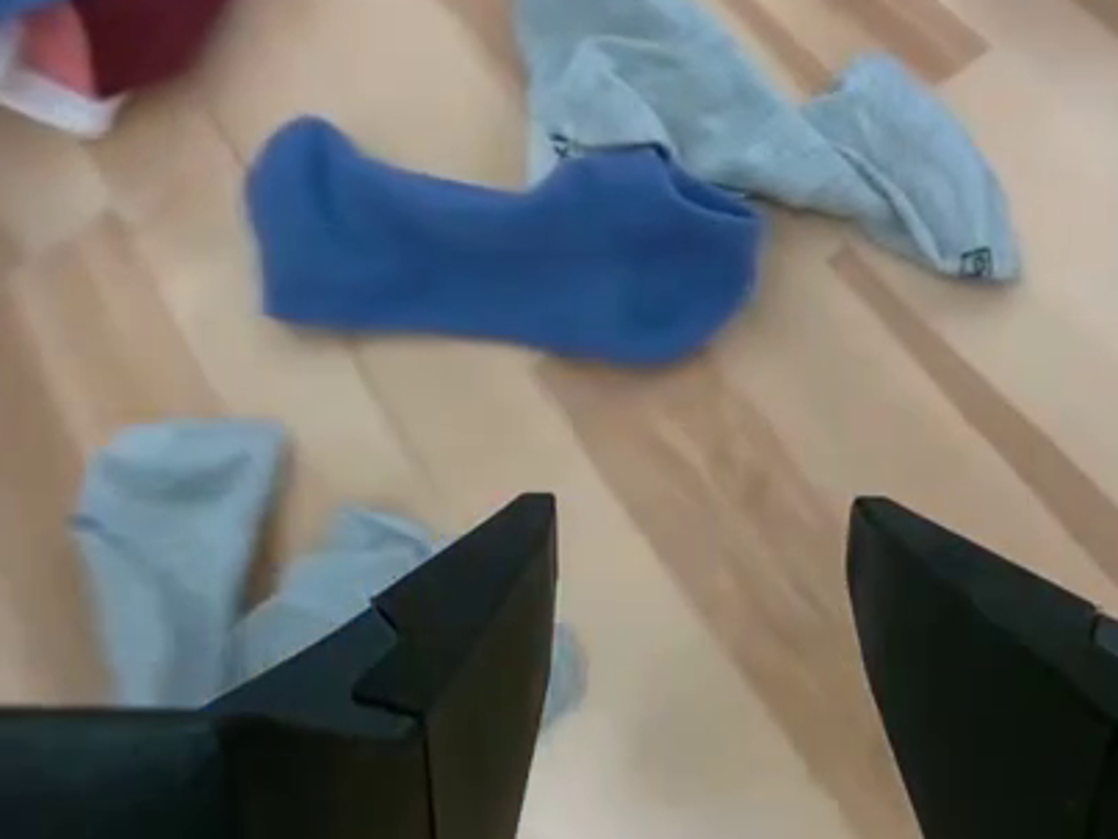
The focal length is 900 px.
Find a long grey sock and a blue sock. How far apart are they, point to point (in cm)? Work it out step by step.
Long grey sock: pixel (646, 76), depth ~ 27.9 cm
Blue sock: pixel (596, 267), depth ~ 25.5 cm
Offset in the image plane ~ 6.4 cm
Depth offset = 27.9 - 25.5 = 2.4 cm
Straight-line distance = sqrt(offset in the image plane**2 + depth offset**2) = sqrt(6.4**2 + 2.4**2) = 6.8 cm
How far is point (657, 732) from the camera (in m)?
0.233
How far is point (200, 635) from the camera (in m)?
0.240
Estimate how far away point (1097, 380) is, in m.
0.244
